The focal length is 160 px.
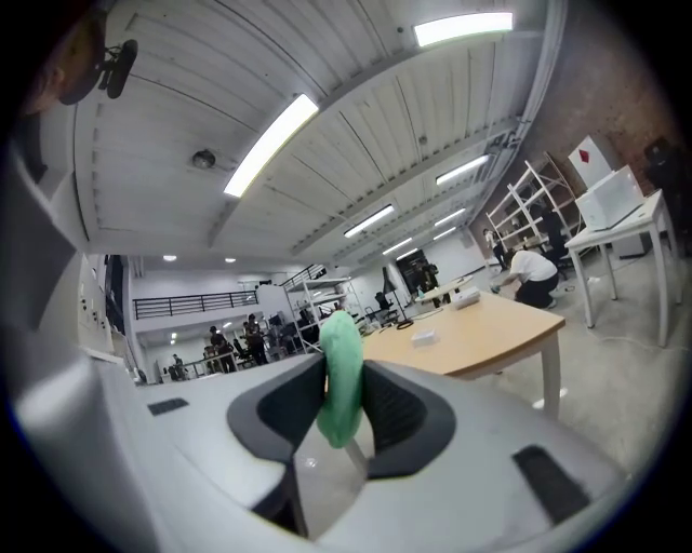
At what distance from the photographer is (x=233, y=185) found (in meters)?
1.345

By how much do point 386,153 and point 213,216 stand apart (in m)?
2.844

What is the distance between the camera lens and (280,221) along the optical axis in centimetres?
291.4

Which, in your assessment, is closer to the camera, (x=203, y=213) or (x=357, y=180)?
(x=203, y=213)

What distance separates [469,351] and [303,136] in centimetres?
208.7

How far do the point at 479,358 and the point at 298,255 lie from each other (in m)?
4.321

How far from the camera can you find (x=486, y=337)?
48.5cm

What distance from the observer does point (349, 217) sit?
10.829 ft

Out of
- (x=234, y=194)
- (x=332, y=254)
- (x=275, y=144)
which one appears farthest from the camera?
(x=332, y=254)

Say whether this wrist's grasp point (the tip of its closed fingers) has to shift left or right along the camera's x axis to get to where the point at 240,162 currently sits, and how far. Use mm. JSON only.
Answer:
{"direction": "left", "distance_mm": 962}

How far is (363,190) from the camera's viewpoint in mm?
2940

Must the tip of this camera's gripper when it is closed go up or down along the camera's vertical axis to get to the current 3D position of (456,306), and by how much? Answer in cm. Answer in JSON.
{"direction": "down", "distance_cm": 16.2}

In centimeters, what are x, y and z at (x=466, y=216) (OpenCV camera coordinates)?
(405.3, -195.5, 455.8)

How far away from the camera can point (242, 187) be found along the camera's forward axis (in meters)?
1.429

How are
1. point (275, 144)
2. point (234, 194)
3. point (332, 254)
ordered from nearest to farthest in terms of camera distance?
1. point (275, 144)
2. point (234, 194)
3. point (332, 254)

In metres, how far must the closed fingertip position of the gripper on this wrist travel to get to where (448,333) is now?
0.851

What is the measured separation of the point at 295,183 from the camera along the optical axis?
7.143ft

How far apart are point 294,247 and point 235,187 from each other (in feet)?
8.919

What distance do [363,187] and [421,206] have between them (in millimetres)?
2418

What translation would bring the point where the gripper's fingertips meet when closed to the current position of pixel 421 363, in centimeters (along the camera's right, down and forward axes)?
(31.0, 30.3, 46.5)

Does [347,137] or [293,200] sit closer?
[347,137]

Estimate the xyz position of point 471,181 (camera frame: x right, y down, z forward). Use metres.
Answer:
(3.533, -2.600, 3.513)

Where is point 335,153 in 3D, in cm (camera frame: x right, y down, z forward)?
(-13.4, -165.8, 193.1)

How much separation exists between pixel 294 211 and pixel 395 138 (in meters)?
2.047

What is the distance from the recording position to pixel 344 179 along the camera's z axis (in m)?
2.490

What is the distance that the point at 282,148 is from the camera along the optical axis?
1.368 m

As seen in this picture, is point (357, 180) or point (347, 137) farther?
point (357, 180)
